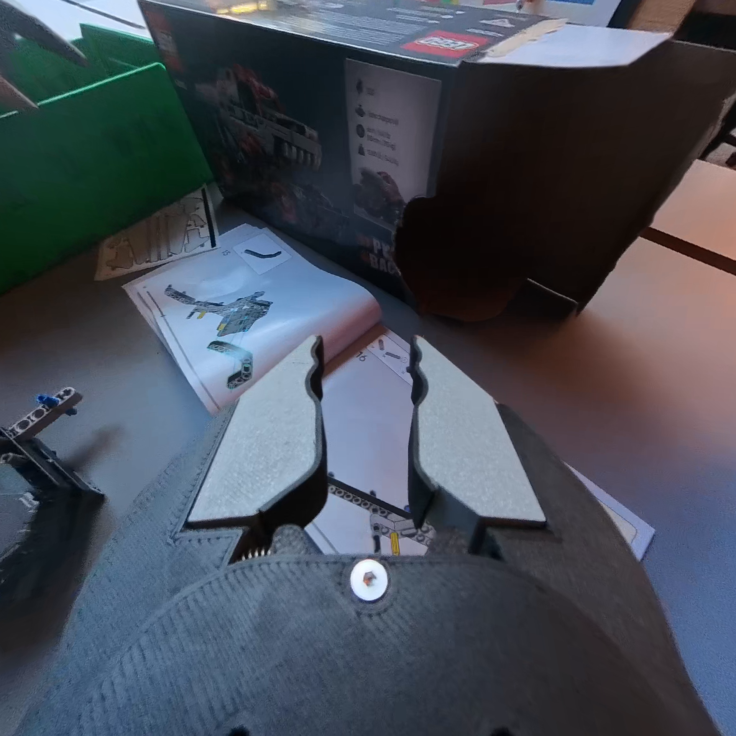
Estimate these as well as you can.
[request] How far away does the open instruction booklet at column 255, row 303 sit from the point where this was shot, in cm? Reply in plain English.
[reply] About 23.4 centimeters.
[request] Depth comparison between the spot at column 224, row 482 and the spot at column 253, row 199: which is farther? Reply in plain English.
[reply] The spot at column 253, row 199.
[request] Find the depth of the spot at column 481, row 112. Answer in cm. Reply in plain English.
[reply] Looks like 13.6 centimeters.
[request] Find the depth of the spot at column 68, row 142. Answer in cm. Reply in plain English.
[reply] It's 24.5 centimeters away.
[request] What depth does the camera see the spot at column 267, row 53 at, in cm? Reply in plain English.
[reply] About 17.4 centimeters from the camera.
